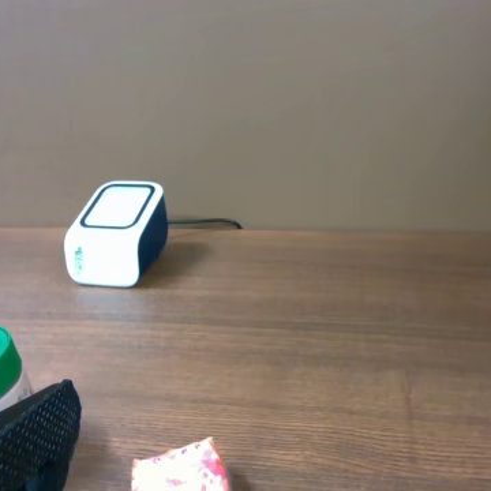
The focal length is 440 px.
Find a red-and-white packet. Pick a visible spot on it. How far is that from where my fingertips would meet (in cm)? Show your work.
Where the fingertips would meet: pixel (291, 406), depth ≈ 9.5 cm
Red-and-white packet: pixel (188, 468), depth ≈ 25.6 cm
Forward = object depth - fingertip depth = 25.6 - 9.5 = 16.1 cm
Right of the fingertips ≈ -6.0 cm
Down from the fingertips ≈ 9.6 cm
Straight-line distance = sqrt(forward^2 + right^2 + down^2) = sqrt(16.1^2 + (-6.0)^2 + 9.6^2) = 19.7 cm
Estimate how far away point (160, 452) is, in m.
0.30
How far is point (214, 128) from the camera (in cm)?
58.0
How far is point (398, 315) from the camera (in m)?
0.44
